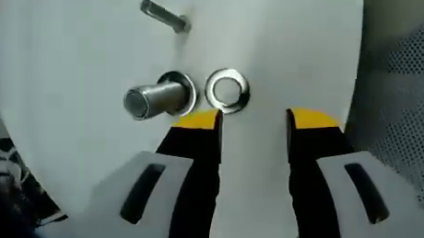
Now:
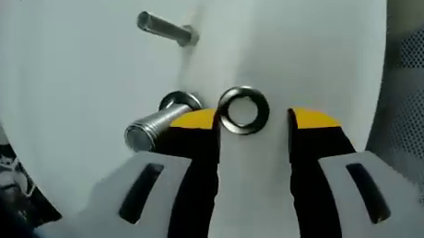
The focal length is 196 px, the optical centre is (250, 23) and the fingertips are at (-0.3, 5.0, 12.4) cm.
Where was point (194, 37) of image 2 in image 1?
[188, 26]
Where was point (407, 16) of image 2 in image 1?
[393, 19]
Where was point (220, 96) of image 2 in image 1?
[209, 75]
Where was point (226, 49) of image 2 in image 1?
[218, 38]
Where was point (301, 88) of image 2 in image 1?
[293, 85]
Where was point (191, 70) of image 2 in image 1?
[184, 54]
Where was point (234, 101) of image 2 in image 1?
[221, 81]
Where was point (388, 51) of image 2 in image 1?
[370, 53]
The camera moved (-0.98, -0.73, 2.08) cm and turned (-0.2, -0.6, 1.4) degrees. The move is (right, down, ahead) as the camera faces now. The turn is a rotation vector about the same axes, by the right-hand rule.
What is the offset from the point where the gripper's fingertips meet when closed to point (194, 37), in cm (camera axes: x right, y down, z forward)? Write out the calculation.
Match in image 1: (188, 26)
Lens distortion: small
With the camera's turn undone = (188, 26) rotated by (0.2, 0.6, -1.4) degrees = (190, 27)
Parallax in y = 27 − 37 = -10 px
Pixels from centre = 27 − 23 = 4 px
Depth = (focal length × move down − pixels from centre × move ahead) / parallax = (196 × (-0.73) − 4 × 2.08) / (-10) = (-143.08 − 8.32) / (-10) = -151.4 / (-10) = 15.1 cm
Right of the camera = (x − centre x) × depth / focal length = (194 − 250) × 15.1 / 196 = -4.3 cm
Down from the camera = (y − centre y) × depth / focal length = (37 − 23) × 15.1 / 196 = 1.1 cm
Offset = (right, down, depth) − fingertips = (-4.3, 1.1, 15.1) − (-0.3, 5.0, 12.4) = (-4.0, -3.9, 2.7) cm
Is that point where the fingertips would close? no
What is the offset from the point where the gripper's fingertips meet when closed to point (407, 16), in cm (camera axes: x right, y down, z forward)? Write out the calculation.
Match in image 1: (393, 19)
Lens distortion: too large to triangulate
Depth ≈ 14.4 cm
Right of the camera ≈ 15.3 cm
Down from the camera ≈ -0.7 cm
Offset = (right, down, depth) − fingertips = (15.3, -0.7, 14.4) − (-0.3, 5.0, 12.4) = (15.6, -5.7, 2.0) cm
Is that point where the fingertips would close? no
